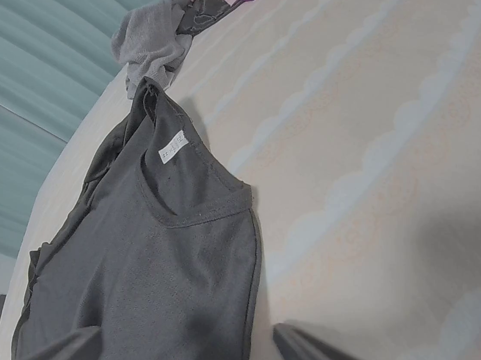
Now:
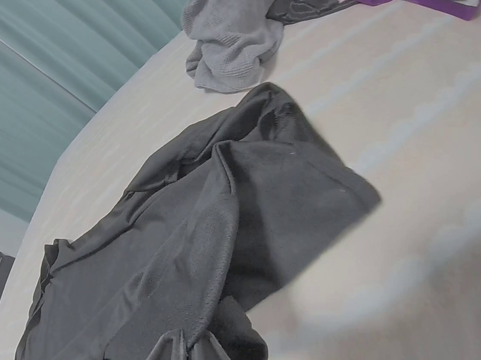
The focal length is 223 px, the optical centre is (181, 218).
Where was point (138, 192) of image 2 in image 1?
[91, 182]
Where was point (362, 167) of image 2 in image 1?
[214, 113]
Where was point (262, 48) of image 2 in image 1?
[167, 58]
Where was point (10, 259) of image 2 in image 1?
[6, 297]
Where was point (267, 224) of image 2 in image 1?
[153, 164]
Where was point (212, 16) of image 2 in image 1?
[129, 44]
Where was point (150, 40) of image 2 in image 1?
[106, 69]
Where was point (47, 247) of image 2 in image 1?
[32, 254]
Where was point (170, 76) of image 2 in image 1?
[119, 95]
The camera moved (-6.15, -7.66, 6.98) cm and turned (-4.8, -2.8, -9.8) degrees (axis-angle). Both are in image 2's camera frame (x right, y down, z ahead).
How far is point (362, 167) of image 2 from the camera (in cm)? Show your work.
Same point in image 1: (214, 113)
Lens distortion: too large to triangulate
Estimated depth: about 12.3 cm
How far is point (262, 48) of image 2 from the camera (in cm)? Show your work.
Same point in image 1: (167, 58)
Lens distortion: too large to triangulate
Estimated depth: about 22.4 cm
